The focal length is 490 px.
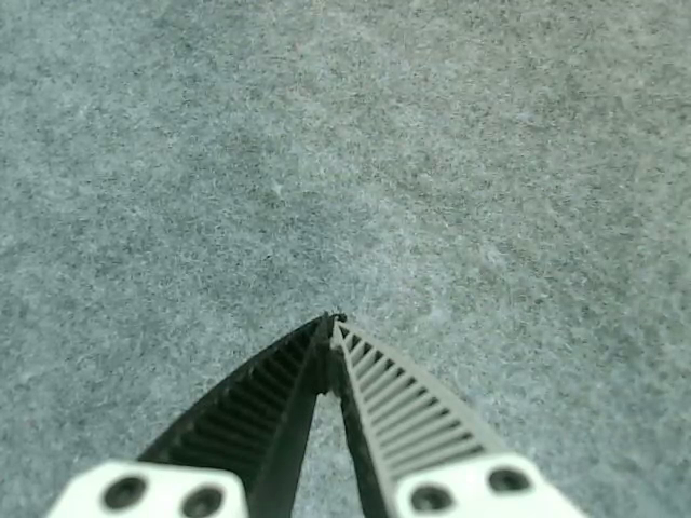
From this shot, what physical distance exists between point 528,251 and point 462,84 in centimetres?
7.8

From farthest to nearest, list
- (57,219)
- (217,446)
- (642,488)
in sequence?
(57,219) → (642,488) → (217,446)

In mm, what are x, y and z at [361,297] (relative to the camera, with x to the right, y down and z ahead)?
(6, 15, 182)

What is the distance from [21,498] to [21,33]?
0.19 metres

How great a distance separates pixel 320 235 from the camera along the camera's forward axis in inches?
7.45

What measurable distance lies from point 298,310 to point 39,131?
131 mm

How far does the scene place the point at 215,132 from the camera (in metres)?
0.20

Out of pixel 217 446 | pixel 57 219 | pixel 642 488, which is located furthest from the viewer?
pixel 57 219

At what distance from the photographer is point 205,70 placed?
20.9 cm

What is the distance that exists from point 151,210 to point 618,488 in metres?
0.20

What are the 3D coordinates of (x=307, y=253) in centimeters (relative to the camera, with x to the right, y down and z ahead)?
(-1.5, -0.2, 18.7)

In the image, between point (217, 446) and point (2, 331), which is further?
point (2, 331)

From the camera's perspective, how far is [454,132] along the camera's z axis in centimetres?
20.3

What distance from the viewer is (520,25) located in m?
0.22

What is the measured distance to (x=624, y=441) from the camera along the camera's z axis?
17.0 cm

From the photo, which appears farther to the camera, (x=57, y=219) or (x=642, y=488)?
(x=57, y=219)

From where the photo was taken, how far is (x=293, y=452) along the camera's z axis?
0.10 meters

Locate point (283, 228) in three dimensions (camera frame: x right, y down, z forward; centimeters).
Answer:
(-2.4, -1.2, 19.0)

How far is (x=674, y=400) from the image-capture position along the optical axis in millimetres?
174

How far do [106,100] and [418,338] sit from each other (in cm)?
16.1

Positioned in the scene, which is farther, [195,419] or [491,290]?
[491,290]

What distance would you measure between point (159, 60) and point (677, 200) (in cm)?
22.2

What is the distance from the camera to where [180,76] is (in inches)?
8.22
